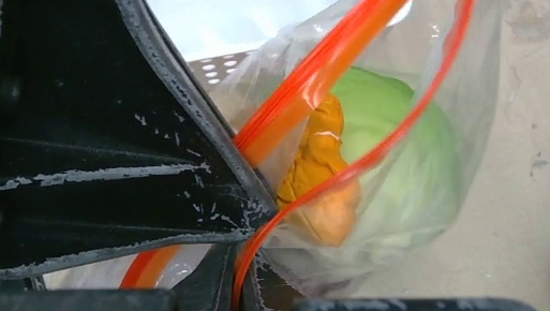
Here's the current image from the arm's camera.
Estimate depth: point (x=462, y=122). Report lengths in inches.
13.8 inches.

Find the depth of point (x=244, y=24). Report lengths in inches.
14.7 inches.

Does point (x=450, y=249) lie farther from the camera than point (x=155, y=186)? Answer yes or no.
Yes.

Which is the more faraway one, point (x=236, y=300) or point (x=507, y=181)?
Point (x=507, y=181).

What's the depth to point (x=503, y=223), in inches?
13.7 inches.

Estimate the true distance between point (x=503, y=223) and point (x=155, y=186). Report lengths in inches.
12.1 inches.

